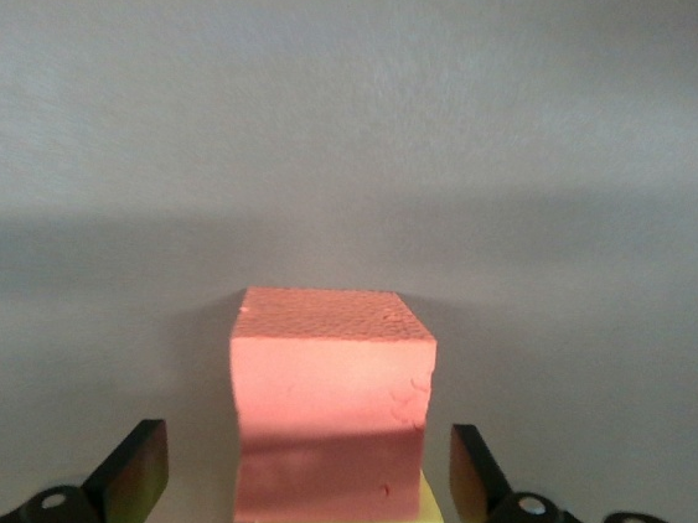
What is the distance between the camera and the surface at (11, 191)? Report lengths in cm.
From the viewpoint of this photo, the surface at (11, 191) is 17.1 centimetres away.
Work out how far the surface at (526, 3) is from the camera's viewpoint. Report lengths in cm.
Seen from the camera, the surface at (526, 3) lies at a depth of 18.0 centimetres.
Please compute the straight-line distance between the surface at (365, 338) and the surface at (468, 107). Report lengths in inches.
A straight line from the surface at (365, 338) to the surface at (468, 107) would be 4.0 inches long.
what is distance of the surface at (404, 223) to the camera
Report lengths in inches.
The estimated depth of the surface at (404, 223) from the camera is 7.5 inches.
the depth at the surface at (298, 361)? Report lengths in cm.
In camera coordinates, the surface at (298, 361) has a depth of 13.4 centimetres.
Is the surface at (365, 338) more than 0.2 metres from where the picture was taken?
no
